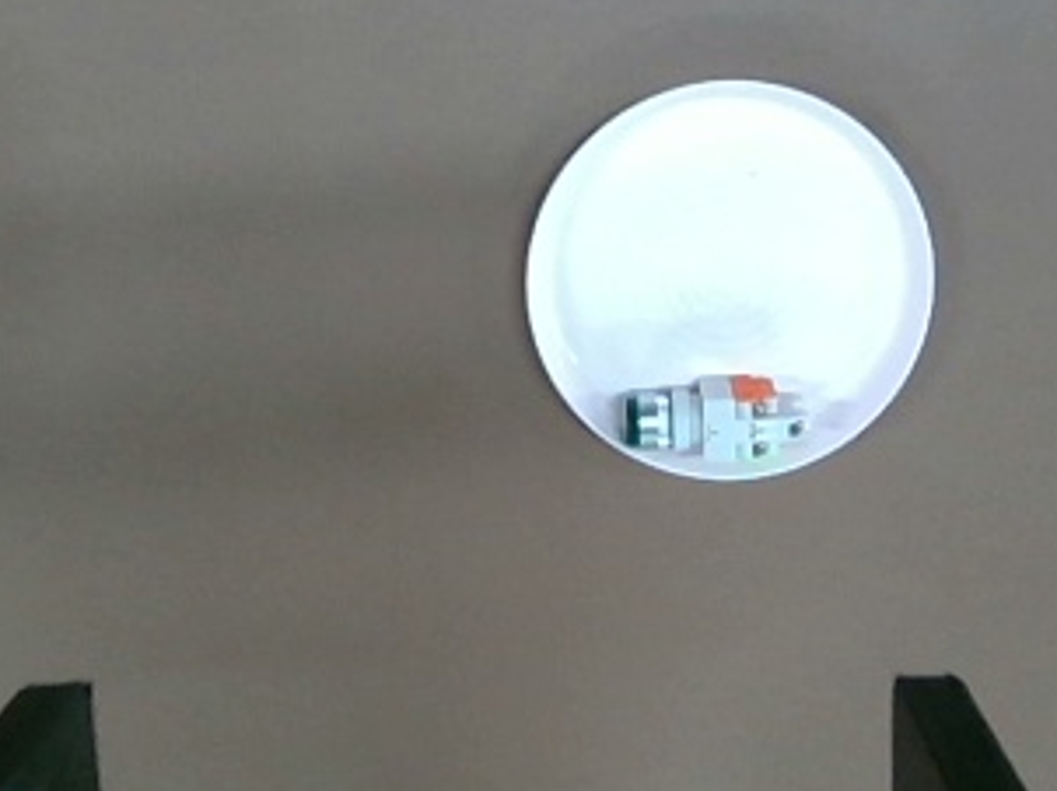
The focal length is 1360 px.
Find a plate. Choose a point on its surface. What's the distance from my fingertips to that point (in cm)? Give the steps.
Where the fingertips would meet: pixel (495, 705), depth ≈ 16.4 cm
Plate: pixel (729, 232), depth ≈ 62.8 cm
Ahead = object depth - fingertip depth = 62.8 - 16.4 = 46.4 cm
Right of the fingertips ≈ 7.8 cm
Down from the fingertips ≈ -5.0 cm
Distance = sqrt(ahead^2 + right^2 + down^2) = sqrt(46.4^2 + 7.8^2 + (-5.0)^2) = 47.3 cm
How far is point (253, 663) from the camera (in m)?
0.662
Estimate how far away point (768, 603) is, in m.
0.657
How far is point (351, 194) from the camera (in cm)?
62.7
